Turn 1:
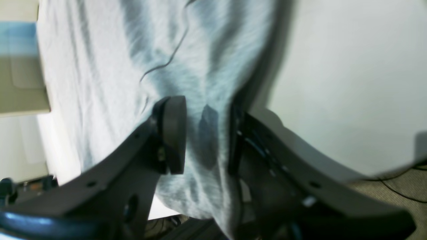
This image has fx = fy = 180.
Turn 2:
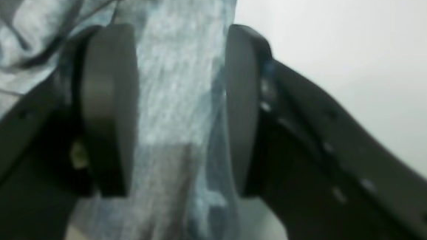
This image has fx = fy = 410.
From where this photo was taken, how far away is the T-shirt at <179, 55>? Approximately 12.9 cm
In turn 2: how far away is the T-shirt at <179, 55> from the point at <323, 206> Approximately 7.3 cm
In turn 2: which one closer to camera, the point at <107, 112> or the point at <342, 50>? The point at <107, 112>
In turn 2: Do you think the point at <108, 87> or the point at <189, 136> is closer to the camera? The point at <108, 87>
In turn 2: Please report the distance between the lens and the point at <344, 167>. Approximately 6.6 cm
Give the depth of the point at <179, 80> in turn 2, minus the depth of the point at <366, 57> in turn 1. 5.9 cm
